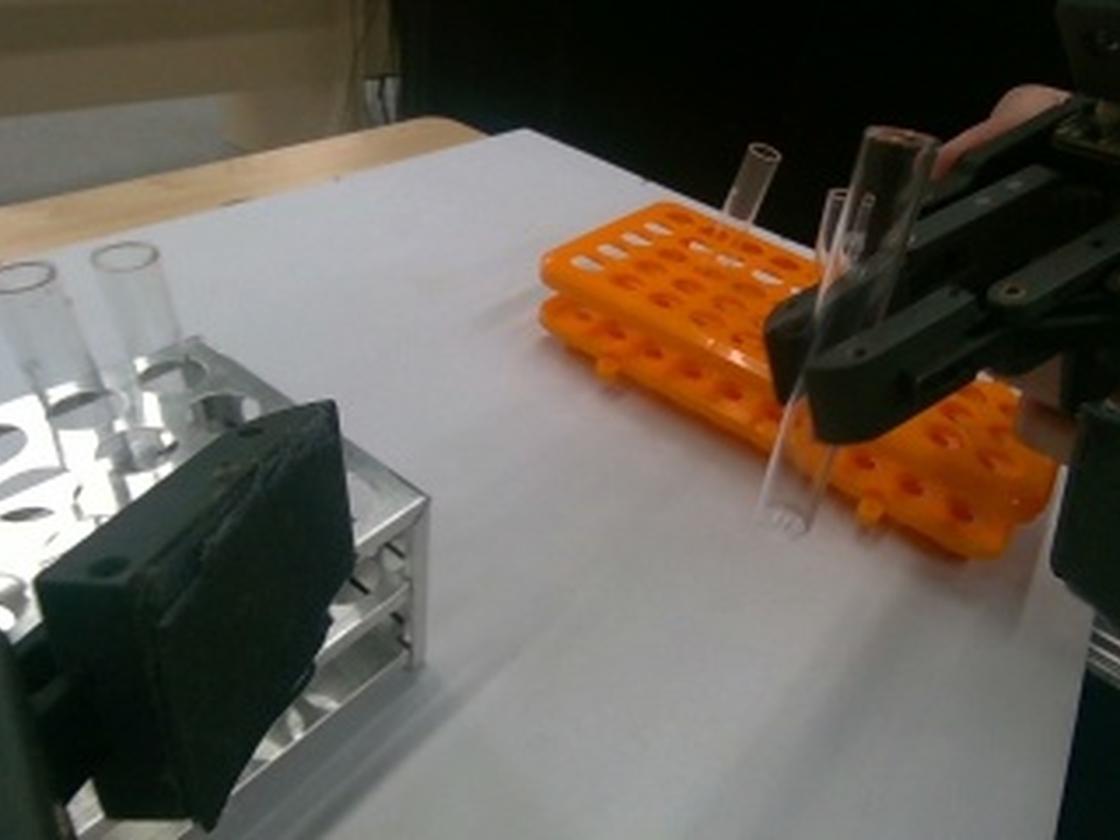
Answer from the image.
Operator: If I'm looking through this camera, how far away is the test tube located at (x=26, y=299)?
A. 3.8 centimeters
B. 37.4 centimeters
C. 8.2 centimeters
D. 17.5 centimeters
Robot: D
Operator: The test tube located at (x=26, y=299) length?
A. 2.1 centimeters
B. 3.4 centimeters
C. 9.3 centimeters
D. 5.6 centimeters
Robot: B
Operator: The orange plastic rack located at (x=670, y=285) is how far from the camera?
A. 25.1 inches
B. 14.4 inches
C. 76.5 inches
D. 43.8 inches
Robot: B
